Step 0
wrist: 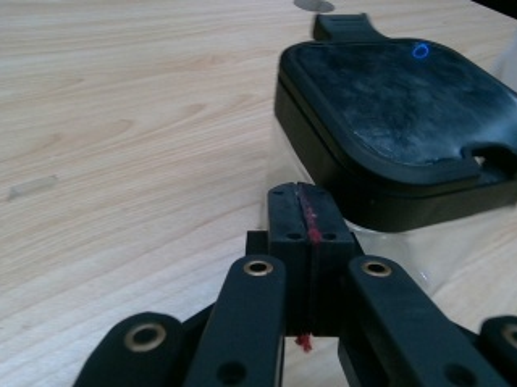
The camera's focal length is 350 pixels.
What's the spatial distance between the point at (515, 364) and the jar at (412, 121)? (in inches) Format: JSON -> {"result_in": 2.6}
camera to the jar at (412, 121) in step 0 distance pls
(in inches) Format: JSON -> {"result_in": 3.8}
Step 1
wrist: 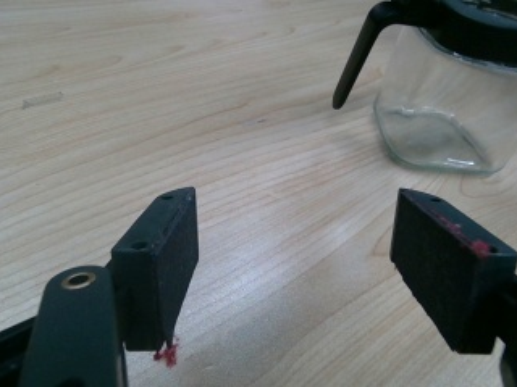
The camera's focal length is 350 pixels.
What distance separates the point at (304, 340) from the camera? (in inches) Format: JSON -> {"result_in": 4.9}
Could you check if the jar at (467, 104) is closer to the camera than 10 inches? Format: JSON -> {"result": true}
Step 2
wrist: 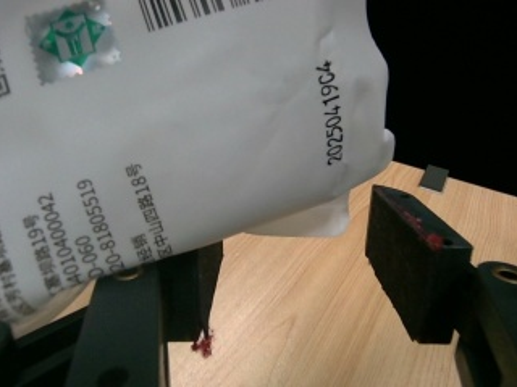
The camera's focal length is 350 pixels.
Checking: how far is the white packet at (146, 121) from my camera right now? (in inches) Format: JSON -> {"result_in": 1.9}
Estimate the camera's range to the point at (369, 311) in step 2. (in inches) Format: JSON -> {"result_in": 8.2}
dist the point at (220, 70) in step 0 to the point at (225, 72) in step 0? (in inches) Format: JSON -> {"result_in": 0.2}
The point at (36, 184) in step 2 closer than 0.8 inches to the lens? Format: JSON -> {"result": false}
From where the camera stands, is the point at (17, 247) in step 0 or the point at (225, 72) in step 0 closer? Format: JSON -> {"result": "point at (17, 247) in step 0"}
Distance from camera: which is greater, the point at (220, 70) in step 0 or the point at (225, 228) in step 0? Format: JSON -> {"result": "point at (220, 70) in step 0"}
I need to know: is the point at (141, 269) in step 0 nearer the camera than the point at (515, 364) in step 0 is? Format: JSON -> {"result": false}
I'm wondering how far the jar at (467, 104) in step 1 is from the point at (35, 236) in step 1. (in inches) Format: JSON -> {"result_in": 8.1}
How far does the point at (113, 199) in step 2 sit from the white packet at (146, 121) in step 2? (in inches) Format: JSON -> {"result_in": 0.5}
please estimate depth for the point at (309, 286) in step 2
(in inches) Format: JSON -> {"result_in": 8.8}
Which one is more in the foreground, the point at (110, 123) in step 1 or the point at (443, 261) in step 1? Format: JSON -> {"result": "point at (443, 261) in step 1"}
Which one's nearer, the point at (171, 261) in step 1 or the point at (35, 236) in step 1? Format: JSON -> {"result": "point at (171, 261) in step 1"}
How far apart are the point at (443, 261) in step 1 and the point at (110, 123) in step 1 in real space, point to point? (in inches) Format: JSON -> {"result_in": 7.2}
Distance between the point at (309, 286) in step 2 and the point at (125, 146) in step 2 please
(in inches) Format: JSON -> {"result_in": 7.6}
